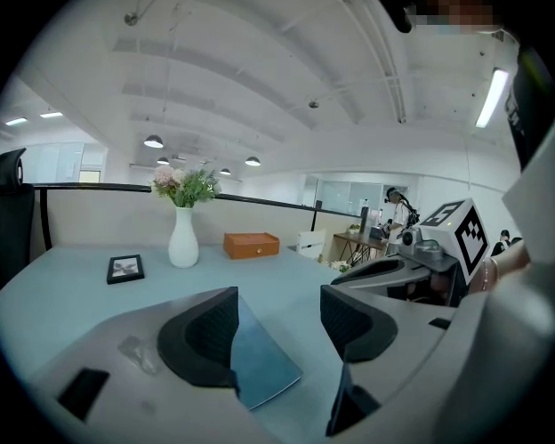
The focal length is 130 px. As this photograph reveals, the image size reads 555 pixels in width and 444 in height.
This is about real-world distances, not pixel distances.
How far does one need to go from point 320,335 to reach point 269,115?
468.7 cm

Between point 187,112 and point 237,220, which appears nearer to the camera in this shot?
point 237,220

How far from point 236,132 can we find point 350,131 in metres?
3.75

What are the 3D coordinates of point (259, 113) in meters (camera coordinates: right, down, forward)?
(-0.550, -3.224, 3.340)

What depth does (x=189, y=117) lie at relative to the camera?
10.269 ft

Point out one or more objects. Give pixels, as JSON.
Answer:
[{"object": "book", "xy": [261, 359]}]

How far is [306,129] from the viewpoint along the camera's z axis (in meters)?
3.90

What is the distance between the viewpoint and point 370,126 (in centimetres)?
268.2

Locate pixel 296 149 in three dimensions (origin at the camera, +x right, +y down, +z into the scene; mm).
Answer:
(667, -2540, 4373)

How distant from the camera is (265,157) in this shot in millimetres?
5375

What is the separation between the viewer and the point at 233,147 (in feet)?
16.07

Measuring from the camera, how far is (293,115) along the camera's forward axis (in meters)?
3.27

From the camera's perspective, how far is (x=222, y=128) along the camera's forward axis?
3.94 metres

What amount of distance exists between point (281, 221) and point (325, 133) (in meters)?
4.06

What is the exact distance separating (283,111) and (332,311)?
4.48 metres

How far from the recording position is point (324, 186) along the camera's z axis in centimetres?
526.0

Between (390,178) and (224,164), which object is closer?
(390,178)

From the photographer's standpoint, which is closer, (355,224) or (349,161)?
(355,224)
